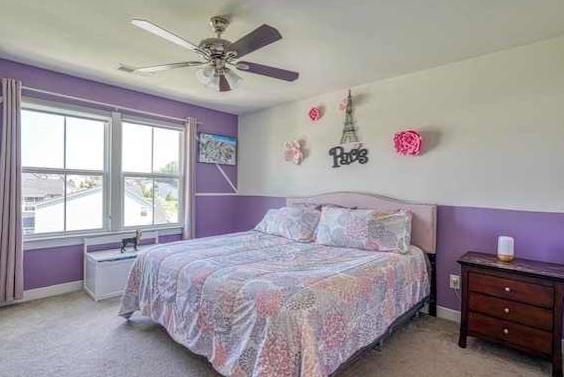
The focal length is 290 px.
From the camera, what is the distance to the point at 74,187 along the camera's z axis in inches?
140

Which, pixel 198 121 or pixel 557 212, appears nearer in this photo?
pixel 557 212

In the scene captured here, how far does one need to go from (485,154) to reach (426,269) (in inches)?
47.5

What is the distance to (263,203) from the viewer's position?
15.4 feet

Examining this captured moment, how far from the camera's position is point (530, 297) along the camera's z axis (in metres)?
2.06

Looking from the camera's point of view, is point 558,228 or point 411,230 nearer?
point 558,228

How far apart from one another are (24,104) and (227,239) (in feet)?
8.51

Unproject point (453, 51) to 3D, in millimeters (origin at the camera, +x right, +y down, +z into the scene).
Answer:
(1542, -1228, 2594)

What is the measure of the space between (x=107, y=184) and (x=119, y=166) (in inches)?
10.6

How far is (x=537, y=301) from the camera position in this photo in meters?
2.03

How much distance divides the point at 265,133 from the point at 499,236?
10.8 feet

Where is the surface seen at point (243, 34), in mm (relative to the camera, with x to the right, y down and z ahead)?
(-312, -1236, 2343)

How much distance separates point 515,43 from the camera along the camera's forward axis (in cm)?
243

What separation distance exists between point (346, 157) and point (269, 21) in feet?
6.35

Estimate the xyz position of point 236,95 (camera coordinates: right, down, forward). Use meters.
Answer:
(-0.62, -1.26, 3.97)

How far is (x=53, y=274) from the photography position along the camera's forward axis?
11.0ft

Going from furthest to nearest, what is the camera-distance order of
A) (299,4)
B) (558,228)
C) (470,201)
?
(470,201), (558,228), (299,4)

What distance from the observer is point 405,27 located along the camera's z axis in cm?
222

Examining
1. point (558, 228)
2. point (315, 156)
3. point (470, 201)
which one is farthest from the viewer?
point (315, 156)

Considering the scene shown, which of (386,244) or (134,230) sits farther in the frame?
(134,230)

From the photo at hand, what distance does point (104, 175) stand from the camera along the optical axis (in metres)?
3.73

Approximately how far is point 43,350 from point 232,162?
3346mm

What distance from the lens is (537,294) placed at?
2.03 metres
